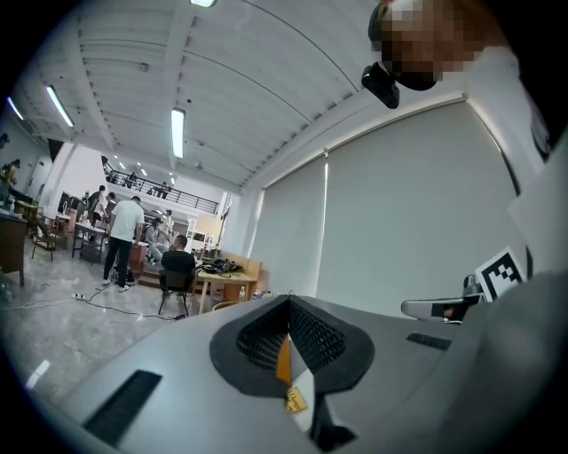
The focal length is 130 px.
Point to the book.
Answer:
(295, 402)

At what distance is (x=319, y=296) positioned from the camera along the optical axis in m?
1.218

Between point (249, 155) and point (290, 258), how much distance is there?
2.031 metres

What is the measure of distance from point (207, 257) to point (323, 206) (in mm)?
3651

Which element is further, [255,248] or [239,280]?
[255,248]

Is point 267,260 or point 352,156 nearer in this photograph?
point 352,156

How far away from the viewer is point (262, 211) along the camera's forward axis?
8.910ft

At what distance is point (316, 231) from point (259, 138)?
1.717 meters

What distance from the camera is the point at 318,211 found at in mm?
1526

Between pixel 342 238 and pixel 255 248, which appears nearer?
pixel 342 238

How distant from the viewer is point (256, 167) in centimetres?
268.3

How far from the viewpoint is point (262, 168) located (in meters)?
2.593

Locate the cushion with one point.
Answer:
[282,362]

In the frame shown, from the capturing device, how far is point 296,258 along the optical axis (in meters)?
1.612

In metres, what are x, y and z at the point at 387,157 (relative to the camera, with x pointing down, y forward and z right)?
(-0.640, 0.972, 0.923)

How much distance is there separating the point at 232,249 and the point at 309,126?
285.1 cm

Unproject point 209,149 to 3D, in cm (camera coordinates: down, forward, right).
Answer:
(-151.5, 218.0, -149.6)

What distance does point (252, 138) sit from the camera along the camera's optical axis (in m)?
1.914

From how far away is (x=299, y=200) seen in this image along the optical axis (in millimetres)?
1852
